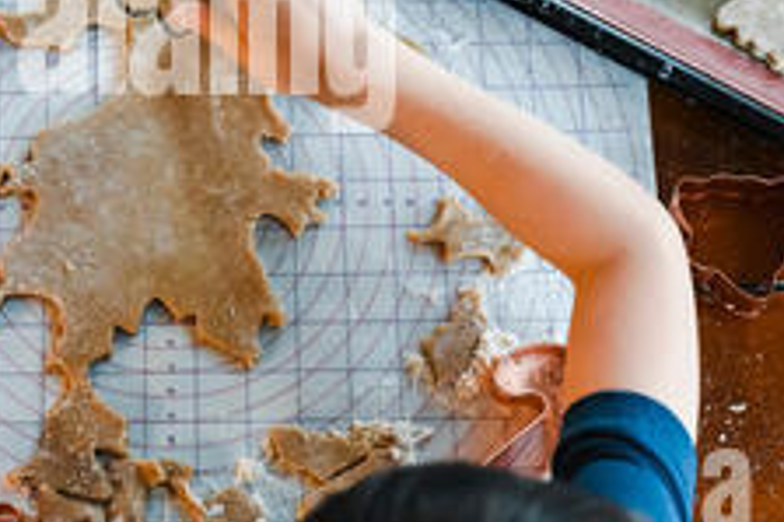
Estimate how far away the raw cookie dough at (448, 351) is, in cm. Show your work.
Opposite edges: (484, 300), (419, 386)
True size ≈ 6.9 cm
Size in pixels = √((484 − 419)² + (386 − 300)²) = 108 px
Focal length ≈ 1390 px
Distance from the camera = focal length × true size / size in pixels = 1390 × 6.9 / 108 = 88.8 cm
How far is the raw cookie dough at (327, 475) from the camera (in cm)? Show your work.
Opposite edges: (297, 511), (409, 449)
True size ≈ 8.1 cm
Size in pixels = √((409 − 297)² + (511 − 449)²) = 128 px
Distance from the camera = focal length × true size / size in pixels = 1390 × 8.1 / 128 = 88.0 cm
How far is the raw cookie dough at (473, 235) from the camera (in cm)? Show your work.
Opposite edges: (434, 205), (520, 260)
True size ≈ 6.7 cm
Size in pixels = √((520 − 434)² + (260 − 205)²) = 102 px
Distance from the camera = focal length × true size / size in pixels = 1390 × 6.7 / 102 = 91.3 cm
